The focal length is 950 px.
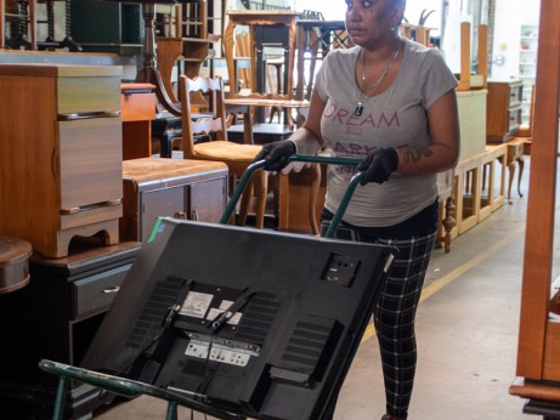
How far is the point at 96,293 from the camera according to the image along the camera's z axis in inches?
147

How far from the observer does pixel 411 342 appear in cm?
321

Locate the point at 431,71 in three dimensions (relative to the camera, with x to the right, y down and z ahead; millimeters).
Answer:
(474, -434, 2957)

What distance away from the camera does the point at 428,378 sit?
4.41 meters

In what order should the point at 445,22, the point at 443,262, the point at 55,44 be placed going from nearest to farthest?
the point at 443,262
the point at 55,44
the point at 445,22

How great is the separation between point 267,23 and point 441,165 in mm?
6875

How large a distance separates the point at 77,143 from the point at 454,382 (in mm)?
2041

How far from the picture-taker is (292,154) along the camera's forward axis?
114 inches

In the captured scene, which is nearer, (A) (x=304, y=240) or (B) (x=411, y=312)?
(A) (x=304, y=240)

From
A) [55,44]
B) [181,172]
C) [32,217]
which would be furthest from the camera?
[55,44]

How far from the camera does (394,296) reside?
3.10 m

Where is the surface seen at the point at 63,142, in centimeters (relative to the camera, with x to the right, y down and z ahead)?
(-80, -25, 350)

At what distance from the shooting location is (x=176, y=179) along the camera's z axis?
4421 millimetres

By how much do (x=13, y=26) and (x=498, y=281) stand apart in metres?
6.28

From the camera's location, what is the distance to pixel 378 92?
9.92 feet

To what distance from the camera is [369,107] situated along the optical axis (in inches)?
119

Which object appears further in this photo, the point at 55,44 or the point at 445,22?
the point at 445,22

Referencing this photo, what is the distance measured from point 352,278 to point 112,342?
0.67m

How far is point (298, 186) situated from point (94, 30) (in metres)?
4.75

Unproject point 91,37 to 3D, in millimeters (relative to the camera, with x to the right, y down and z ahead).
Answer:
(-2171, -1995, 10940)

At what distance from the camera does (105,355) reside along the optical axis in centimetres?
249

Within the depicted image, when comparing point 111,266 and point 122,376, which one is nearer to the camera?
point 122,376

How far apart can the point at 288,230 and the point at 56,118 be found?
12.5 feet
